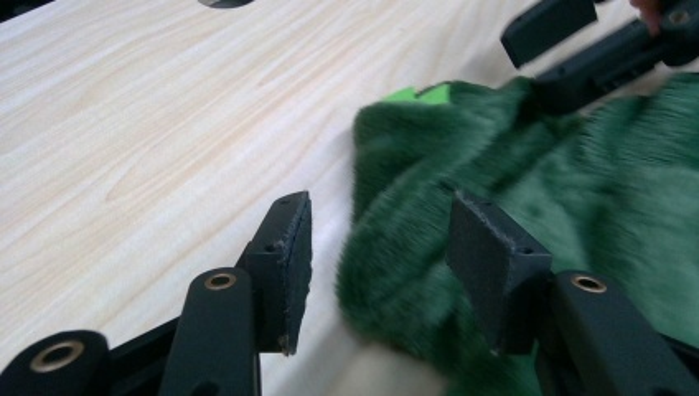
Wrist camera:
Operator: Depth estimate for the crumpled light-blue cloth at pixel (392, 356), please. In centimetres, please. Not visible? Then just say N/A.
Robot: N/A
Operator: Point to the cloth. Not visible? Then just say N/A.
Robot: (577, 188)
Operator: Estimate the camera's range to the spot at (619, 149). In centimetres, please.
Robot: about 13.9 cm
